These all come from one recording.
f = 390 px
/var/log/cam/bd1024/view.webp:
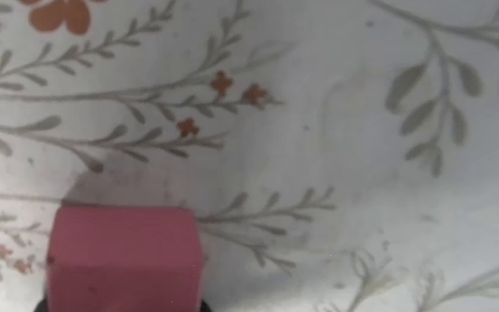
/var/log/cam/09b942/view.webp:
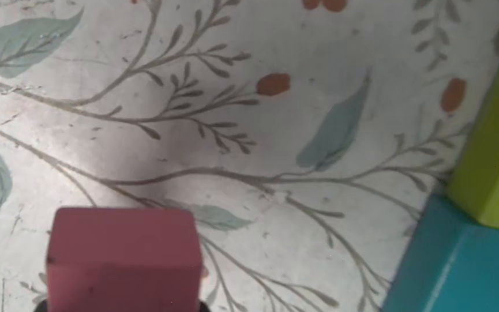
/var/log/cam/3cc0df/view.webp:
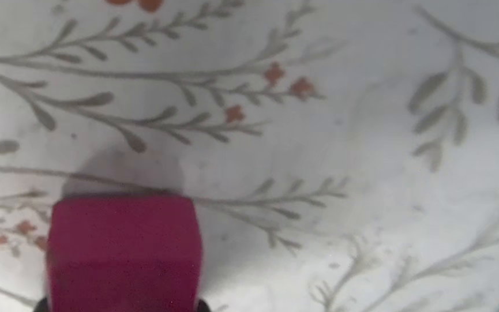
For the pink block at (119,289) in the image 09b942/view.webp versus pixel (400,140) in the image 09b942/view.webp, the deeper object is pixel (400,140) in the image 09b942/view.webp.
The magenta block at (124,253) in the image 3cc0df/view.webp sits 7cm from the camera.
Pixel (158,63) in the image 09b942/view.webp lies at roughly 11cm from the camera.
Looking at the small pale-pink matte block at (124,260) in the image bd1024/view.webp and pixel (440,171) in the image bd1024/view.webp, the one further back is pixel (440,171) in the image bd1024/view.webp.
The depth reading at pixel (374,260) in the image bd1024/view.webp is 11cm.
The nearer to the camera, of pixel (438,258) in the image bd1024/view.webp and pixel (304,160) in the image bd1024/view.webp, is pixel (304,160) in the image bd1024/view.webp.
